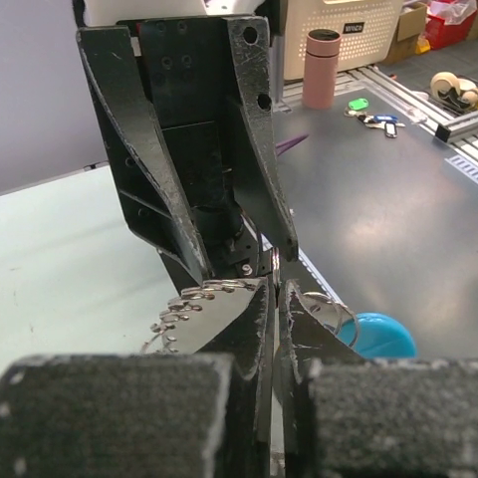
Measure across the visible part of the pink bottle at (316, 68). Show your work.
Real size ≈ 6.3 cm
Endpoints: (304, 67), (337, 71)
Size in pixels = √((337 − 304)² + (71 − 67)²) = 33 px
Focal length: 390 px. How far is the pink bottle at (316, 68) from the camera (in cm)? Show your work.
Distance = focal length × real size / size in pixels = 390 × 6.3 / 33 = 74.5 cm
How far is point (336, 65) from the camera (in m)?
0.736
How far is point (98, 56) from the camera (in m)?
0.166
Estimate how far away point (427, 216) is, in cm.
57.6
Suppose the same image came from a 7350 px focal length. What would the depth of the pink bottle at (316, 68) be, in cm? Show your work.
Distance = focal length × real size / size in pixels = 7350 × 6.3 / 33 = 1403.2 cm
